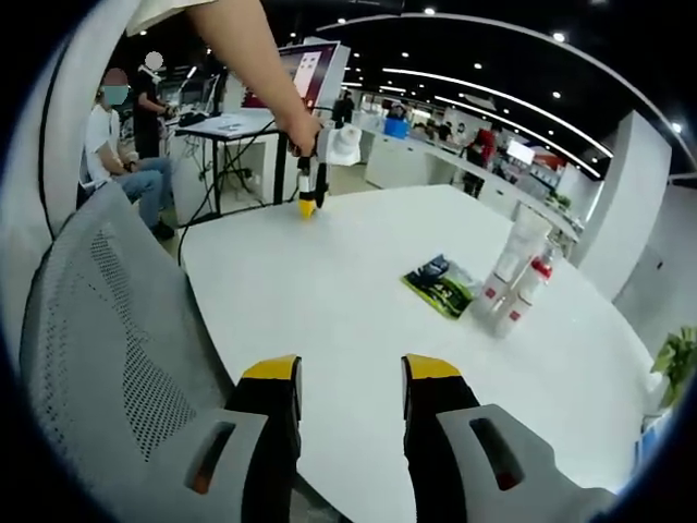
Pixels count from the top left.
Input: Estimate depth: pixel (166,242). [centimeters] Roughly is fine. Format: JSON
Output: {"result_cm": 130}
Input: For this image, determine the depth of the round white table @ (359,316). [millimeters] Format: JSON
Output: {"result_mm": 305}
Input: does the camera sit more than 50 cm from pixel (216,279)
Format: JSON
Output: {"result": false}
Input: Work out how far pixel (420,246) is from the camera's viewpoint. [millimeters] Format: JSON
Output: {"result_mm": 507}
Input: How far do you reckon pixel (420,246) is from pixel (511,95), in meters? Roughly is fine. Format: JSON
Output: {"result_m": 5.09}
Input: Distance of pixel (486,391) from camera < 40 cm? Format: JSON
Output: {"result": true}
